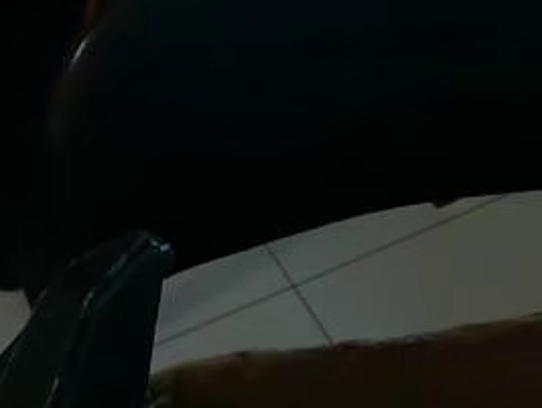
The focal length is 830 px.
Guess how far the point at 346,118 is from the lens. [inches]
Estimated at 18.6 in.

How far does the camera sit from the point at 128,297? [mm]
Around 95 mm.

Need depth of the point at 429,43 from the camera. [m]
That's 0.465 m.

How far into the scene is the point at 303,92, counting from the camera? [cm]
Depth: 46.3 cm.

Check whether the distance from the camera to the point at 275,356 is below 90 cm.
Yes.

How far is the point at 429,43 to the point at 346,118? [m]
That's roughly 0.065 m.

